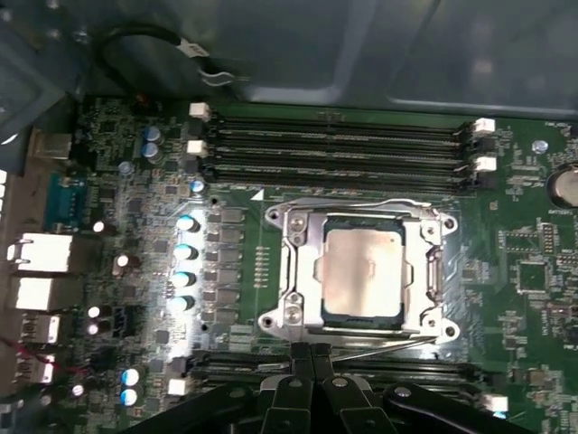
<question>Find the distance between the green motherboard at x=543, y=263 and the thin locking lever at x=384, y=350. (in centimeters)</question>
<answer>9.8 cm</answer>
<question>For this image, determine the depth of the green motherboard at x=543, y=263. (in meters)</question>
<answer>0.190 m</answer>
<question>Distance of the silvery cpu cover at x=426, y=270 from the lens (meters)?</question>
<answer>0.182 m</answer>
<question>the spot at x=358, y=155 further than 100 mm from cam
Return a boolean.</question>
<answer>true</answer>
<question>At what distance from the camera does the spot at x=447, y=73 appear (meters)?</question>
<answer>0.167 m</answer>
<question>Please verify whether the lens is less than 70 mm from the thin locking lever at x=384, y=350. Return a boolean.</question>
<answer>false</answer>
